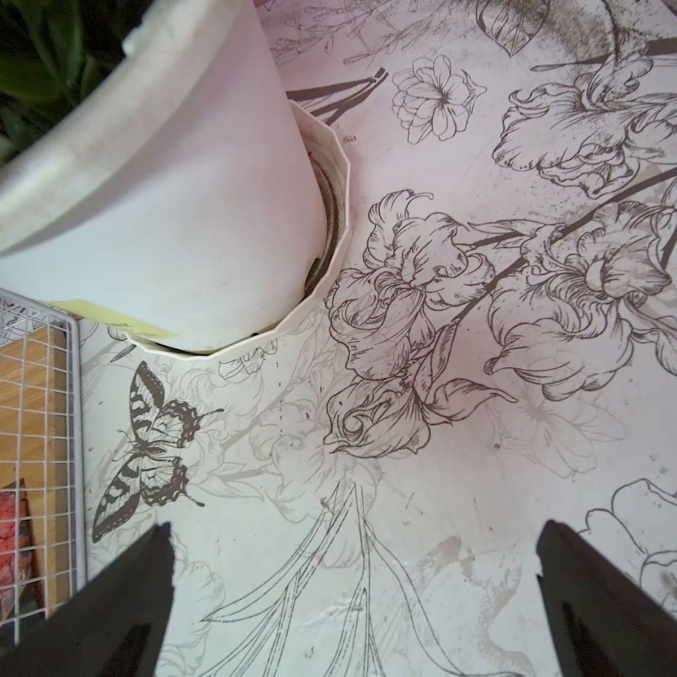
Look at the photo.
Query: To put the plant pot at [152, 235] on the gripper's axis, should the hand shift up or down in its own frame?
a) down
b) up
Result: b) up
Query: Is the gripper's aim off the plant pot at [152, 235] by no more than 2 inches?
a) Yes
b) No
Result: b) No
